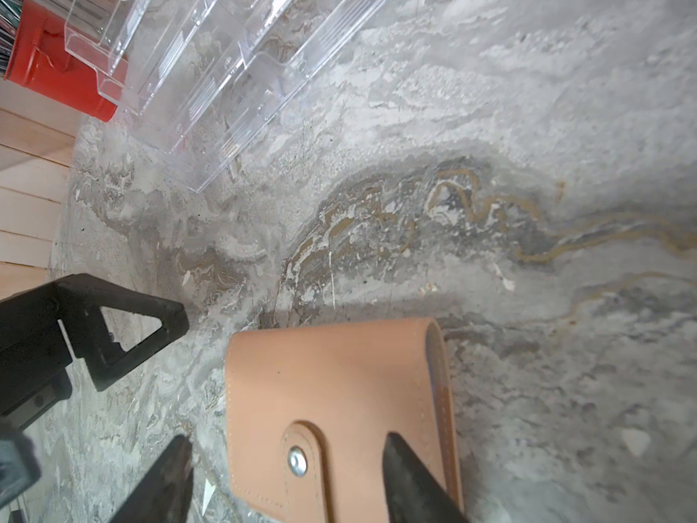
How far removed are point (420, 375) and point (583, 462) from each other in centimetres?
4.7

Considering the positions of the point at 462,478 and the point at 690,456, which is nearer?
the point at 690,456

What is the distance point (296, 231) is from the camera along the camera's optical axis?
18.7 cm

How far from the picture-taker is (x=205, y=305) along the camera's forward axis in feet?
0.74

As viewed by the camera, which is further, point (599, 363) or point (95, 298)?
point (95, 298)

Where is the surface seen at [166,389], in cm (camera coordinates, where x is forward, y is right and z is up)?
(23.8, -13.4, -8.8)

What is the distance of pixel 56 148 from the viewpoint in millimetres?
539

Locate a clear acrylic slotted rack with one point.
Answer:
(220, 57)

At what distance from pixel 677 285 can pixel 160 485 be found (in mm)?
134

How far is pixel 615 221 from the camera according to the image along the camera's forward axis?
0.375 feet

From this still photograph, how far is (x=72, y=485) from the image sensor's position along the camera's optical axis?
0.31 meters

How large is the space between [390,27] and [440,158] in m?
0.07

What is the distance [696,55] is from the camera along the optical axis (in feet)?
0.36

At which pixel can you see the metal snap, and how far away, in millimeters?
(298, 459), 126 millimeters

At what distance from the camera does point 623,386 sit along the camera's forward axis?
108 millimetres

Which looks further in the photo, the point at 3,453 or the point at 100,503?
the point at 100,503

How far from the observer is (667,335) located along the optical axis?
10.5 cm

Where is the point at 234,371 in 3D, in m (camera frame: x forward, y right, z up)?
(0.151, -0.052, -0.046)

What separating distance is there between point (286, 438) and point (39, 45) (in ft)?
1.57
